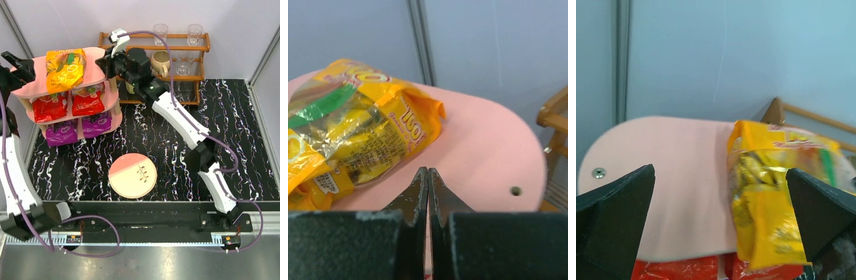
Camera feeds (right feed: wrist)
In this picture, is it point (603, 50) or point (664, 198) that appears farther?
point (603, 50)

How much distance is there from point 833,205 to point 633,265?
3.92 inches

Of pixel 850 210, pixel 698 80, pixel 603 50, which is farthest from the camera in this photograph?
pixel 698 80

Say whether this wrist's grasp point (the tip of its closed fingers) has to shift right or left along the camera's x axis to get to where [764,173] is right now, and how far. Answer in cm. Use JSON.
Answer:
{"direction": "right", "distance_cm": 4.7}

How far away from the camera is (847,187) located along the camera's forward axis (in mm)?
246

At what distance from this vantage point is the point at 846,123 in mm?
627

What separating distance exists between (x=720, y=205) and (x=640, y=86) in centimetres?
43.5

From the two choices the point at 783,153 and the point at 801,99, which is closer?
the point at 783,153

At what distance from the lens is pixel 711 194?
0.869 ft

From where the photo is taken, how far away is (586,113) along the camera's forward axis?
18.10 inches

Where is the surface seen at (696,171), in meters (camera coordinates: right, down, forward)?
(-0.024, 0.039, 0.280)

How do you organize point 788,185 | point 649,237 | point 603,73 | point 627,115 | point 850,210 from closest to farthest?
point 850,210
point 788,185
point 649,237
point 603,73
point 627,115

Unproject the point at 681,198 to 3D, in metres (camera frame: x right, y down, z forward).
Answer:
(-0.037, 0.065, 0.251)

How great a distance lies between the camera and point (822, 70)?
52.1cm

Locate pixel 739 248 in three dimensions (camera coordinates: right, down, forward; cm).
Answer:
(2.3, 11.0, 22.8)

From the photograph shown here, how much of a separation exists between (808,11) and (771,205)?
404 millimetres

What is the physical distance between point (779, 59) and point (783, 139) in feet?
1.031

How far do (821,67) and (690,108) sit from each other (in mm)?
342

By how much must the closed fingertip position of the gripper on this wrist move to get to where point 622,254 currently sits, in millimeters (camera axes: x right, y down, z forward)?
(-46, 30, -48)

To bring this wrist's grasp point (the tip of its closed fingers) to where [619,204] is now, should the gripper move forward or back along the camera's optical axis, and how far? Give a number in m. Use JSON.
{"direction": "back", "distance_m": 0.051}

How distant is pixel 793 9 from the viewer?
435 millimetres

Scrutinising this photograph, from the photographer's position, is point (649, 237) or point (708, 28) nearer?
point (649, 237)

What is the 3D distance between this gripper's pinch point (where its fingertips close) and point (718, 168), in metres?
0.145

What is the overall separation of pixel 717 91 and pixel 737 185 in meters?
0.379

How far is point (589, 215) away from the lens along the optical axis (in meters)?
0.075

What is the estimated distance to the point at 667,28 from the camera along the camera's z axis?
0.478m

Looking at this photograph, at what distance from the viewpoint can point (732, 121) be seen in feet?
2.133
